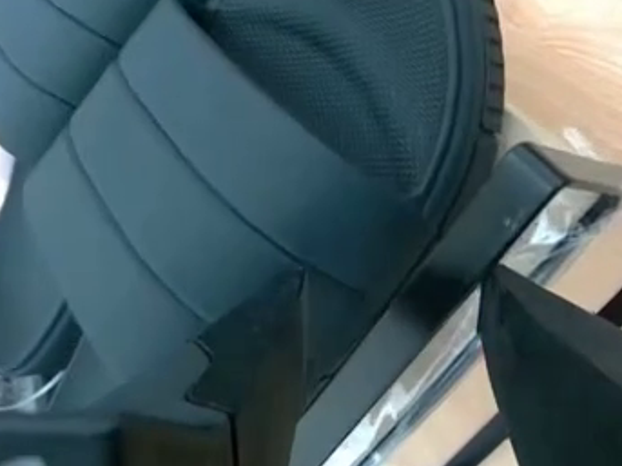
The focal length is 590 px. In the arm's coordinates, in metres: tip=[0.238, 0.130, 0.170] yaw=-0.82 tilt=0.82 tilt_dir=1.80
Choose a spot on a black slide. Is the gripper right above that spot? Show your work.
Black slide: at (256, 149)
Spot straight below the gripper: (391, 291)
Gap right in the image ~ -0.036 m
Gap up in the image ~ 0.029 m
Image right, in the arm's axes = (cos(yaw), sin(yaw)) = (cos(-0.82), sin(-0.82)) = (0.682, -0.731)
Image up, in the arm's axes = (-sin(yaw), cos(yaw)) = (0.731, 0.682)
Move = gap right * image right + gap up * image up = -0.036 * (0.682, -0.731) + 0.029 * (0.731, 0.682) = (-0.003, 0.046) m
New position = tip + move = (0.238, 0.130) + (-0.003, 0.046) = (0.235, 0.176) m
Length of the move = sqrt((-0.003)**2 + 0.046**2) = 0.046 m
Lined up (within 0.02 m)? 0.046 >= 0.02, so no
